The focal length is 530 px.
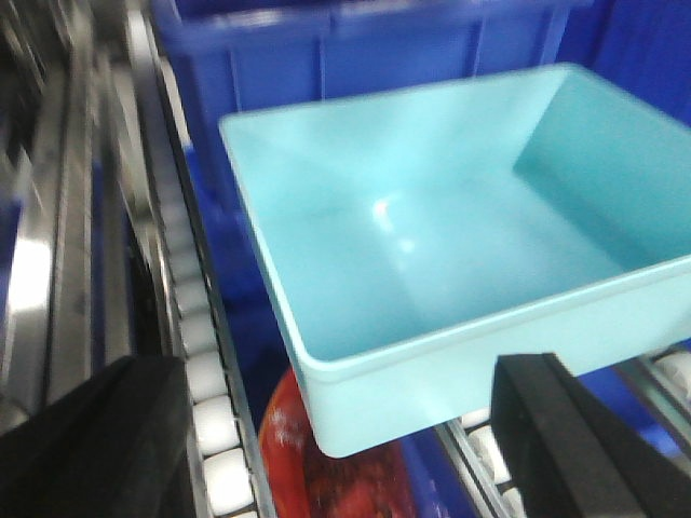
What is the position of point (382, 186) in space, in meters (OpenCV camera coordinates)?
(0.045, -0.043, 0.474)

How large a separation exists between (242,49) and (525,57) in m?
0.269

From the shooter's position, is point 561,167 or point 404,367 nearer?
point 404,367

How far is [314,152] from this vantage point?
43.1cm

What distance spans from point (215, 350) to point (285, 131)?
17.1 cm

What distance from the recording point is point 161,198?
1.693ft

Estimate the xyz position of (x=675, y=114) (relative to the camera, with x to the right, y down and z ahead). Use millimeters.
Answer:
(376, -131, 587)

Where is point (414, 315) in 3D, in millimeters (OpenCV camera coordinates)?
(60, 59, 392)

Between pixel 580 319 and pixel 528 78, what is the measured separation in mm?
241

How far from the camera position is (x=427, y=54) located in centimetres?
44.9

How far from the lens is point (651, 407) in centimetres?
39.6

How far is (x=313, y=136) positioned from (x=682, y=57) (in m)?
0.430

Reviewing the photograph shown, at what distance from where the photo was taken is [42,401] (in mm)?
328

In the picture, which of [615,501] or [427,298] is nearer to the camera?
[615,501]

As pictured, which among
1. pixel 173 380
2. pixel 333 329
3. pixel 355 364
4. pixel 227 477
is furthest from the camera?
pixel 333 329

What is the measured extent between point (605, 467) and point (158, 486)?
70 mm

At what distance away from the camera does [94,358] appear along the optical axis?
0.360 meters

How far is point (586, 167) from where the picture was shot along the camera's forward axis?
0.453 meters

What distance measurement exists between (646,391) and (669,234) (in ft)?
0.380

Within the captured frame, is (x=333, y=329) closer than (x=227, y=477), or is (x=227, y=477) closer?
(x=227, y=477)

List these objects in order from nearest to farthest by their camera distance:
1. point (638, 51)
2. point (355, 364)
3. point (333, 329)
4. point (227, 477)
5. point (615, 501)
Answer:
point (615, 501) < point (355, 364) < point (227, 477) < point (333, 329) < point (638, 51)

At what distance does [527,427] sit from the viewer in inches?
3.53

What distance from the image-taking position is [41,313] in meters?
0.386
